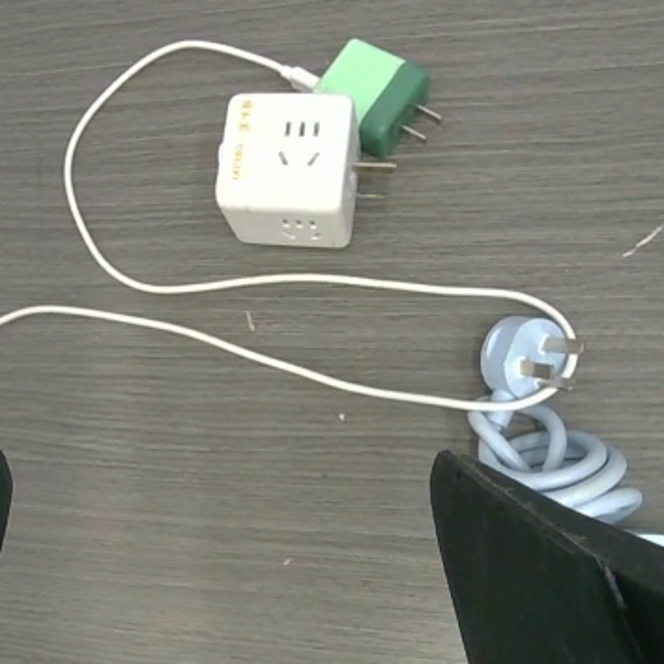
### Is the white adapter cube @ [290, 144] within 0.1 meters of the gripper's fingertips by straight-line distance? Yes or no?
no

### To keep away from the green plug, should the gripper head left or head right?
left

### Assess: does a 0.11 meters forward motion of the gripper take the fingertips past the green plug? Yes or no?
no

